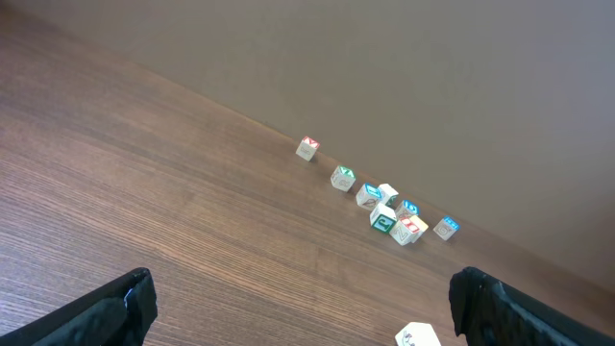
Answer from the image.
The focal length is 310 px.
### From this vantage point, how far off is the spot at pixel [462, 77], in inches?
21.8 in

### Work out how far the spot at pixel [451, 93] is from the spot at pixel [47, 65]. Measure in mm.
641 mm

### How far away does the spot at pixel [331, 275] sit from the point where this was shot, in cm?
35.9 cm

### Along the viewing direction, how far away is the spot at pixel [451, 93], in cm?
56.9 cm

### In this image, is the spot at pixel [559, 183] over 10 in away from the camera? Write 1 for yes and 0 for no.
1

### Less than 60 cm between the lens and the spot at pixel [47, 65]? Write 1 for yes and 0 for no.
1

